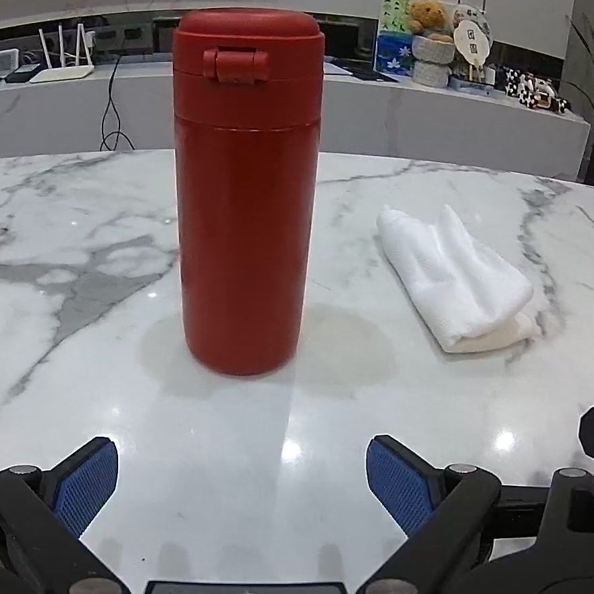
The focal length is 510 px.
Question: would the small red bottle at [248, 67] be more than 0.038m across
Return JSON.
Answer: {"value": true}

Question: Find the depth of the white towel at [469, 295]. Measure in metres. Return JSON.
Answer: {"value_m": 0.287}

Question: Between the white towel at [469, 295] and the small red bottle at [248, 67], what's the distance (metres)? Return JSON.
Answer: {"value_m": 0.198}

